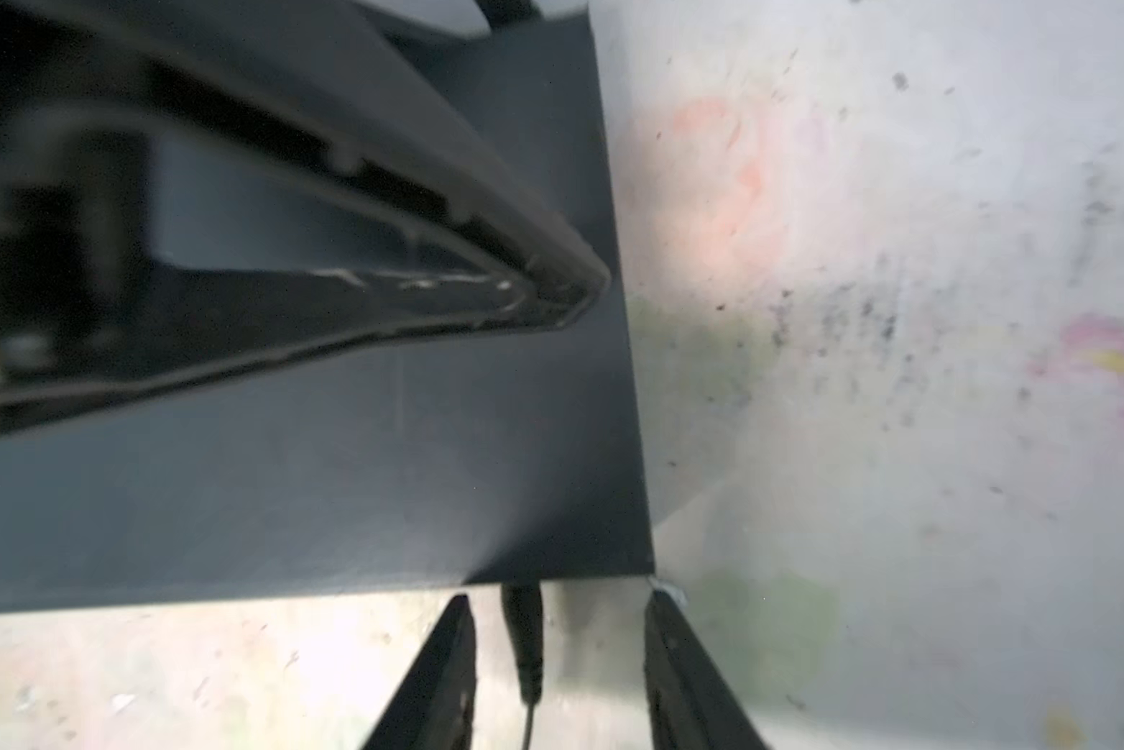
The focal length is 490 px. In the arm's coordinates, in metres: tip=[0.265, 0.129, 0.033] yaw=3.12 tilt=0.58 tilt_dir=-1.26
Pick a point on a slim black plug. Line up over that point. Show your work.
Slim black plug: pixel (524, 635)
Spot straight below the gripper: (566, 573)
Offset right in the image ≈ -0.009 m
Offset up in the image ≈ -0.011 m
Image right, in the arm's axes = (cos(yaw), sin(yaw)) = (cos(3.12), sin(3.12)) = (-1.000, 0.022)
Image up, in the arm's axes = (-sin(yaw), cos(yaw)) = (-0.022, -1.000)
Move = offset right * image right + offset up * image up = -0.009 * (-1.000, 0.022) + (-0.011) * (-0.022, -1.000) = (0.009, 0.011) m
New position = tip + move = (0.265, 0.129) + (0.009, 0.011) = (0.274, 0.140) m
Length of the move = sqrt(0.009^2 + 0.011^2) = 0.014 m
Already lined up (within 0.02 m)? 0.014 < 0.02, so yes
